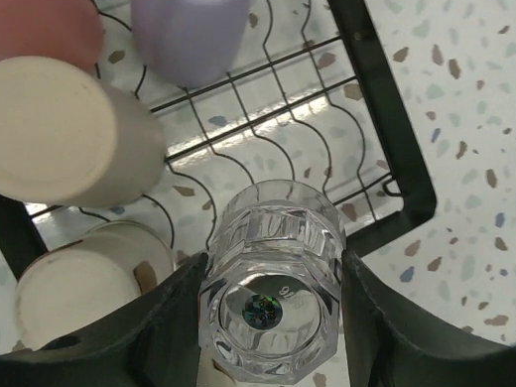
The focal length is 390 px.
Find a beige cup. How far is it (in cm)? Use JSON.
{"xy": [64, 139], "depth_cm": 15.9}
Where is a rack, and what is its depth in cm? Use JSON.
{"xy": [307, 109], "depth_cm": 34.4}
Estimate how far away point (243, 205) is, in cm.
16.1
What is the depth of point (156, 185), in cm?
31.3
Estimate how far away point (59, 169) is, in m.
0.159
